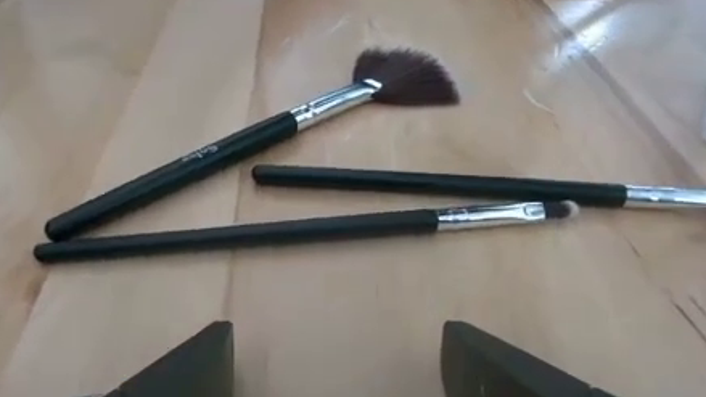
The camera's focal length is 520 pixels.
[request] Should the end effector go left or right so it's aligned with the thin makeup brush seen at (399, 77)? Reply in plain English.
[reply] Relative to the gripper, the thin makeup brush seen at (399, 77) is on the right.
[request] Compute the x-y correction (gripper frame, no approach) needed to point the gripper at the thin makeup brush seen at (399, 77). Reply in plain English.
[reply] The in-plane displacement from the gripper axis to the thin makeup brush seen at (399, 77) amounts to 3.0 cm right and 4.9 cm up.
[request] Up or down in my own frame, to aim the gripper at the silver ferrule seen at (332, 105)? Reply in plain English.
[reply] In the gripper frame, pointing straight at the silver ferrule seen at (332, 105) requires the gripper to move up.
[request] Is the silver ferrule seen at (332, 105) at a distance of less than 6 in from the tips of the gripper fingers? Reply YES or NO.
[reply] YES
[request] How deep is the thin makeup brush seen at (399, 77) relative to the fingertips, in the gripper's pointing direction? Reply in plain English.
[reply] The gripper's remaining advance to be level with the thin makeup brush seen at (399, 77) is 11.7 cm.
